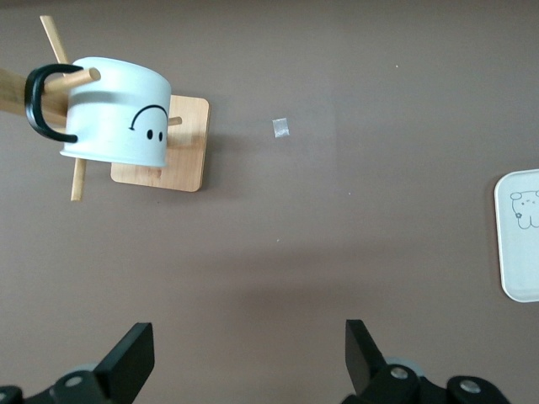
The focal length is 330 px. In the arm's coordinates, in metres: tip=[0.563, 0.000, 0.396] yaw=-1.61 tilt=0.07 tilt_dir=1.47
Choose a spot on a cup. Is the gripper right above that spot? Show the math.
Cup: pixel (116, 113)
Where the gripper would land: (283, 222)
Offset right in the image ≈ -0.124 m
Offset up in the image ≈ 0.132 m
Image right, in the arm's axes = (cos(yaw), sin(yaw)) = (cos(-1.61), sin(-1.61)) = (-0.039, -0.999)
Image up, in the arm's axes = (-sin(yaw), cos(yaw)) = (0.999, -0.039)
Move = offset right × image right + offset up × image up = -0.124 × (-0.039, -0.999) + 0.132 × (0.999, -0.039) = (0.137, 0.119) m
New position = tip + move = (0.563, 0.000) + (0.137, 0.119) = (0.700, 0.119) m
Length of the move = √(0.137² + 0.119²) = 0.181 m
Lined up (within 0.02 m)? 0.181 ≥ 0.02, so no
